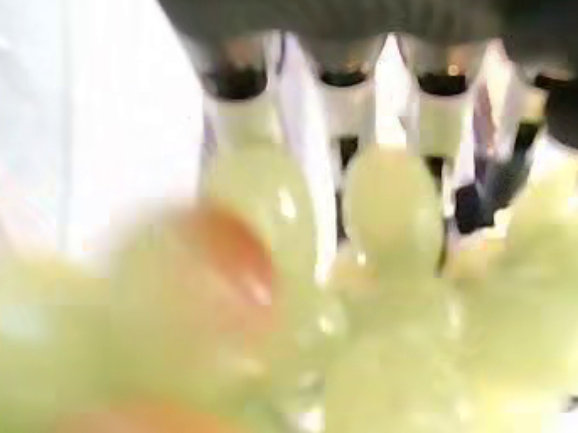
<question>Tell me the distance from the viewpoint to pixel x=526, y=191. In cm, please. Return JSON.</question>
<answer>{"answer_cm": 10}</answer>
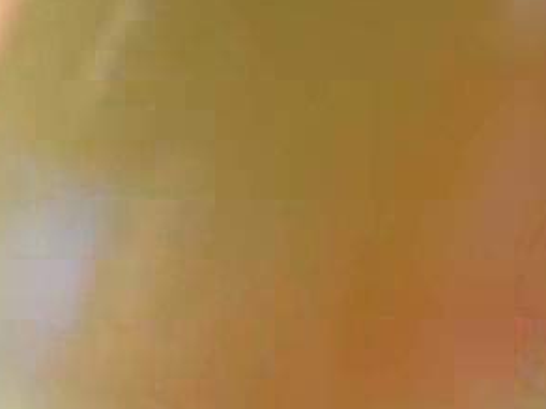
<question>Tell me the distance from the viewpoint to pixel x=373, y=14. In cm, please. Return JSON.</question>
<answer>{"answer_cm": 5}</answer>
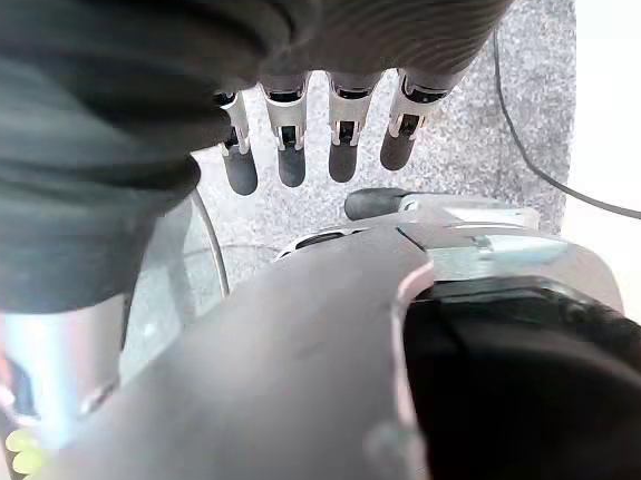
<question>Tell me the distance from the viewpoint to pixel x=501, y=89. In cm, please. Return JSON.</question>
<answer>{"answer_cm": 63}</answer>
